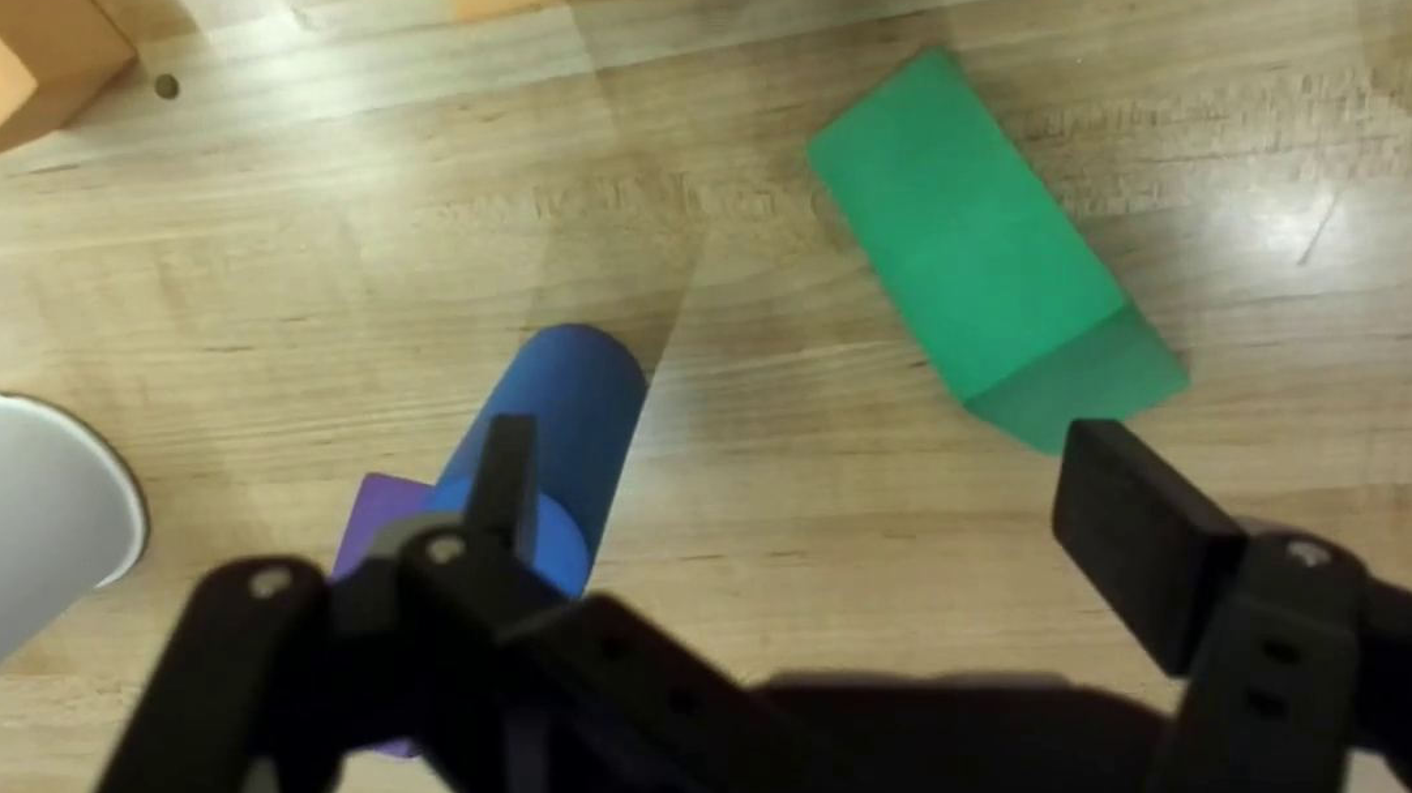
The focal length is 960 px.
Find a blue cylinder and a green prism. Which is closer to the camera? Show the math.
Blue cylinder: pixel (574, 382), depth ≈ 22.8 cm
Green prism: pixel (1049, 356), depth ≈ 18.1 cm
Comparison: 18.1 < 22.8
Closer: green prism
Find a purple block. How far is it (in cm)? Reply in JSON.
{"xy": [389, 496], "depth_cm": 29.1}
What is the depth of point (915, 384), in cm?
25.0
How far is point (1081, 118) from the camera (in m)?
0.215
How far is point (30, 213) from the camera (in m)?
0.277
